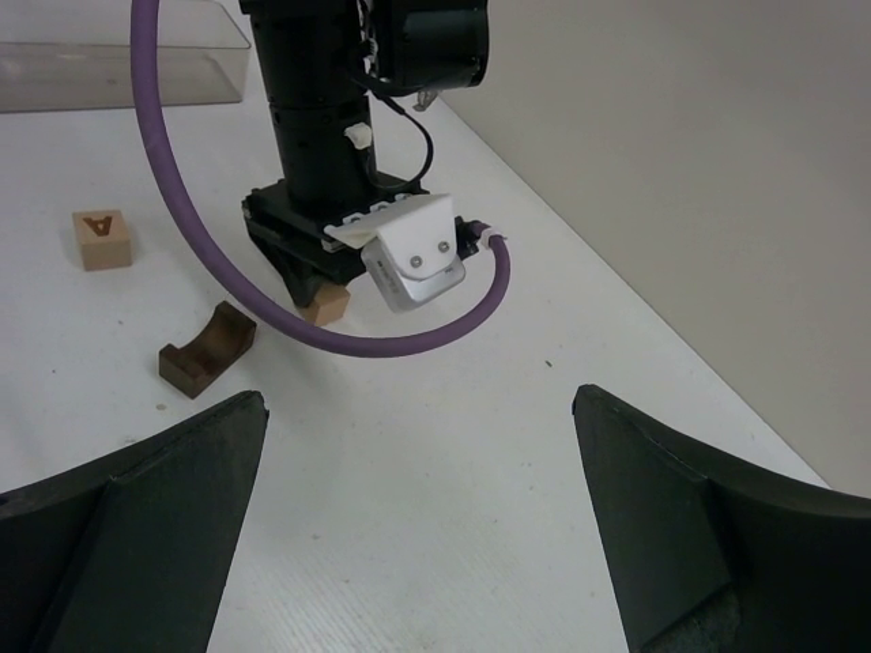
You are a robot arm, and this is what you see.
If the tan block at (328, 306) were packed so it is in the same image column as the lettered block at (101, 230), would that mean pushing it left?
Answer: Yes
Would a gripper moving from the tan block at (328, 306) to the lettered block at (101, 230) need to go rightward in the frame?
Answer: No
